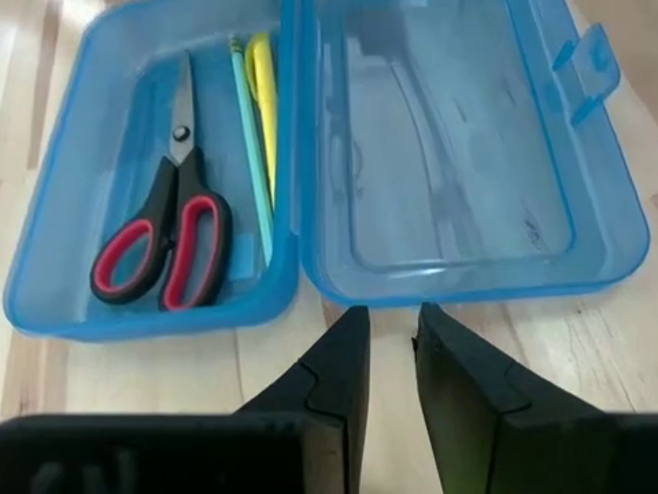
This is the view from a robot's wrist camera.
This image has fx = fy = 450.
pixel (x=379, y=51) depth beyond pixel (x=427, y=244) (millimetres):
56
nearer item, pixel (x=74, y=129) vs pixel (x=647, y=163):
pixel (x=647, y=163)
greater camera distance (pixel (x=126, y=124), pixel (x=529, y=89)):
pixel (x=126, y=124)
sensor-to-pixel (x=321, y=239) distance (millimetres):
211
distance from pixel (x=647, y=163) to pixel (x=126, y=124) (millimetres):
296
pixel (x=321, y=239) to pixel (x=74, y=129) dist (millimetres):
164
